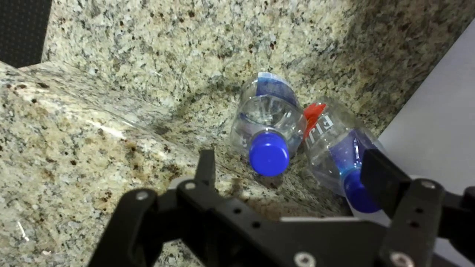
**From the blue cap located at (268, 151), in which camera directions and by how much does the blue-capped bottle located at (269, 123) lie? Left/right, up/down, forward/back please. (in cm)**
Right 0.5 centimeters, up 2.1 centimeters and forward 3.1 centimeters.

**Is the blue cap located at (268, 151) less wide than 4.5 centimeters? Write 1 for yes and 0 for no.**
1

